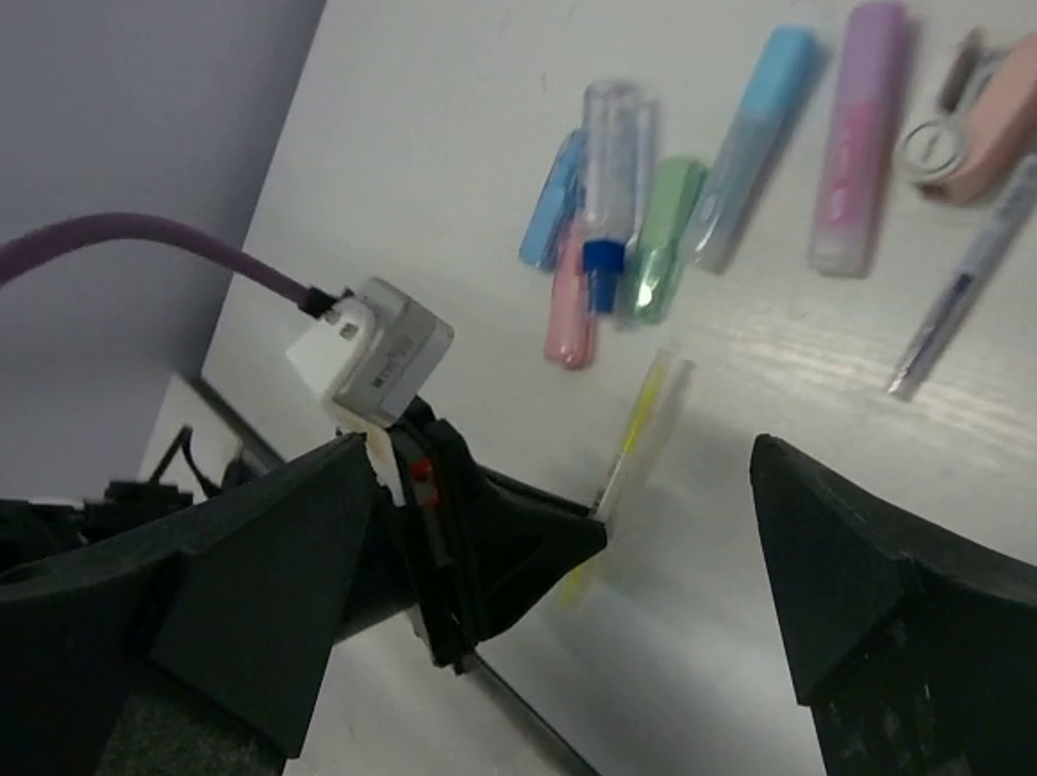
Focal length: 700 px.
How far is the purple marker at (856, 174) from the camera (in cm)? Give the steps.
Real size ≈ 12.4 cm
Edges: (839, 275), (886, 1)
Size in pixels = √((886 - 839)² + (275 - 1)²) = 278 px
Depth = focal length · real size / size in pixels = 700 · 12.4 / 278 = 31.2 cm
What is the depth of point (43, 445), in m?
0.684
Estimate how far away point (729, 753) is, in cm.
29.8
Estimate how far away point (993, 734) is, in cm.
6.2
